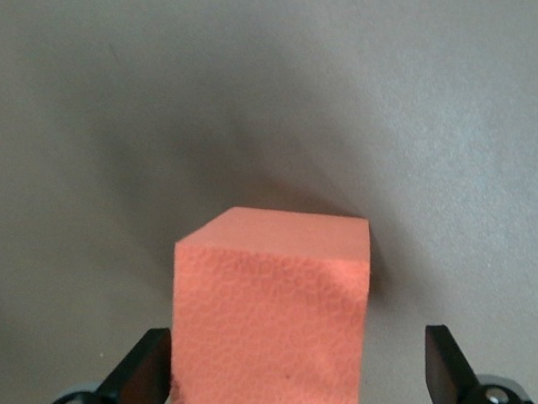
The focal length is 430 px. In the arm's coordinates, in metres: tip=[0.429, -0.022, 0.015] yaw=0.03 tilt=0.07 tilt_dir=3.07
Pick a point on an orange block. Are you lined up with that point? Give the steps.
Orange block: pixel (270, 301)
Spot straight below the gripper: (299, 332)
Gap right in the image ≈ -0.003 m
Gap up in the image ≈ 0.029 m
Image right, in the arm's axes = (cos(yaw), sin(yaw)) = (cos(0.03), sin(0.03)) = (1.000, 0.030)
Image up, in the arm's axes = (-sin(yaw), cos(yaw)) = (-0.030, 1.000)
Move = gap right · image right + gap up · image up = -0.003 · (1.000, 0.030) + 0.029 · (-0.030, 1.000) = (-0.004, 0.029) m
New position = tip + move = (0.429, -0.022) + (-0.004, 0.029) = (0.425, 0.007) m
Length of the move = √((-0.004)² + 0.029²) = 0.029 m
Lined up (within 0.02 m)? 0.029 ≥ 0.02, so no
